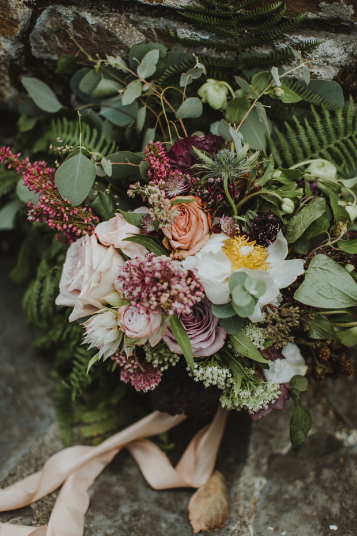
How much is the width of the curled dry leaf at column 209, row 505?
43 mm
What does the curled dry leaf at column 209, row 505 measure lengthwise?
69 mm
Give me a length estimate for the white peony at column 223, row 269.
100 mm
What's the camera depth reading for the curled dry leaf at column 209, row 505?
636 mm
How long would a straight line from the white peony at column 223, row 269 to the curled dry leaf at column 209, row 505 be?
277 mm
